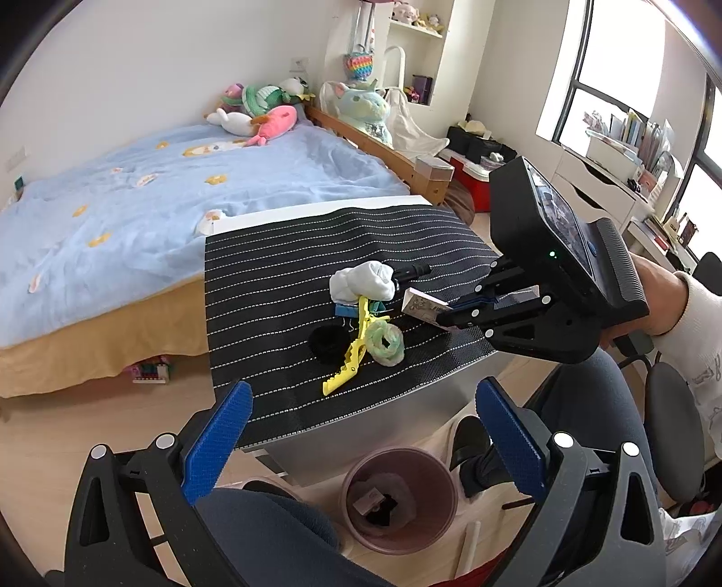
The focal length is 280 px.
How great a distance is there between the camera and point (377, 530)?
46.6 centimetres

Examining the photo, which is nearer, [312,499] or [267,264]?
[267,264]

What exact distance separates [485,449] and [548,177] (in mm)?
1530

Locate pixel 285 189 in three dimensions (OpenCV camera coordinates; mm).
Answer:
(-175, -258, 559)

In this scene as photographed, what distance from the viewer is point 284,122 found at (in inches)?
37.00

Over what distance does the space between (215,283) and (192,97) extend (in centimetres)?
136.7

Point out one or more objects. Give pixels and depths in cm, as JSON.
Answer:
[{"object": "pink waste bin", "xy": [400, 499], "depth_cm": 52.0}, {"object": "bed", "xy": [135, 203], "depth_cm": 52.6}]

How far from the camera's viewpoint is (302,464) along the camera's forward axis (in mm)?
314

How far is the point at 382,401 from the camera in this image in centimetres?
22.9

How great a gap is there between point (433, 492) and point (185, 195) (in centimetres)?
90.3

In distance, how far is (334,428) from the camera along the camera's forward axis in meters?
0.23

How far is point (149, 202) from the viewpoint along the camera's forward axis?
20.93 inches

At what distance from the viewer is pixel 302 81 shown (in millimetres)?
1032

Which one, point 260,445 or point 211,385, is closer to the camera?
point 260,445

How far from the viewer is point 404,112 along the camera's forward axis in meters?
1.24

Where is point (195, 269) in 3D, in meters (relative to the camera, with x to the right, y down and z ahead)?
(-0.304, -0.066, 0.432)

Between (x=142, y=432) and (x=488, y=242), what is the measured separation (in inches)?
67.55

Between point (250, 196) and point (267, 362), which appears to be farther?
point (250, 196)
